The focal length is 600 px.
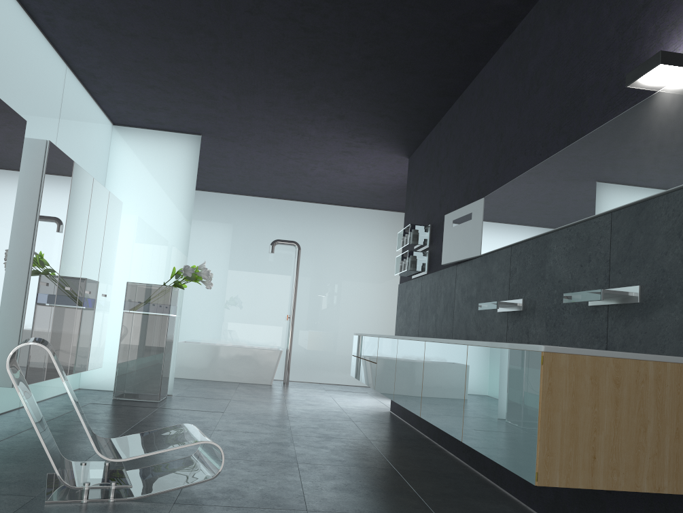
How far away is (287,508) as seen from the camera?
3.57 meters

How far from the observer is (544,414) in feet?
7.92

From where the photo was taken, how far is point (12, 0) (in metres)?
5.38

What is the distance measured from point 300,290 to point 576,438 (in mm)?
10372

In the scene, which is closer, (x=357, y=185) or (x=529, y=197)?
(x=529, y=197)

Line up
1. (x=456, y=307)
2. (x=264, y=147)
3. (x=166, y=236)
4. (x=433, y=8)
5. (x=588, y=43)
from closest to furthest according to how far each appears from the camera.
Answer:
(x=588, y=43)
(x=433, y=8)
(x=456, y=307)
(x=166, y=236)
(x=264, y=147)

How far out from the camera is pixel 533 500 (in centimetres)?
399

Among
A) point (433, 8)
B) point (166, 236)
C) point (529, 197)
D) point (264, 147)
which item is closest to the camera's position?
point (529, 197)

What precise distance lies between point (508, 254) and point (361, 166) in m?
5.34

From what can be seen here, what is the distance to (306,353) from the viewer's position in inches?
492

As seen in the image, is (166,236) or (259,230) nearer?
(166,236)

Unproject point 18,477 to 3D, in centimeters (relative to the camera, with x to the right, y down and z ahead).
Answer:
(-202, 138, 374)

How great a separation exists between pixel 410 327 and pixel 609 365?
5449 millimetres

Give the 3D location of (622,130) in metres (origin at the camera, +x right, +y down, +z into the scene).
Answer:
(1.54, -0.69, 3.32)

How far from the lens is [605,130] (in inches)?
138

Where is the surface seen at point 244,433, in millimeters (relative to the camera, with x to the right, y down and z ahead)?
(-969, 1758, 5973)

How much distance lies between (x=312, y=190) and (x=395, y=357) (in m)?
7.06

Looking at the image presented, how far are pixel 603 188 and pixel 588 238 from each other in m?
0.32

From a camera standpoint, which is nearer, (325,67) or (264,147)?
(325,67)

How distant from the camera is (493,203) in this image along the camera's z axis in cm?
523

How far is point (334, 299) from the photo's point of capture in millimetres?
12694

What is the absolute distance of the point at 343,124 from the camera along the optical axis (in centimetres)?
797

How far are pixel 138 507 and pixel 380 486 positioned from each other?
172cm
